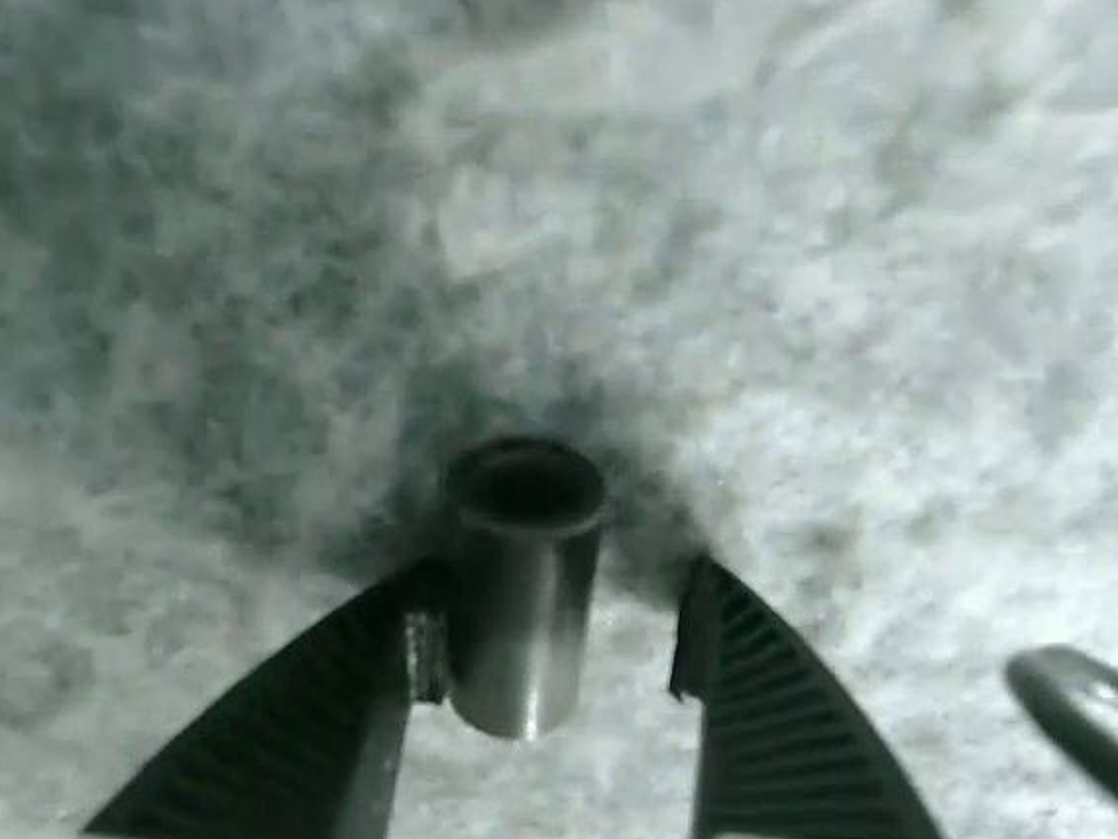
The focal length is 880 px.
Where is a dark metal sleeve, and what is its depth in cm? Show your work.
Location: (523, 580)
Edges: (450, 589), (592, 587)
Span in pixels = √((592 - 450)² + (589 - 587)²) = 142 px
True span ≈ 1.7 cm
Distance = focal length × true span / span in pixels = 880 × 1.7 / 142 = 10.5 cm
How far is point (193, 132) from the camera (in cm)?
8.0
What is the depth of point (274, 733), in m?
0.09
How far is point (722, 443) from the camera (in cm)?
10.7
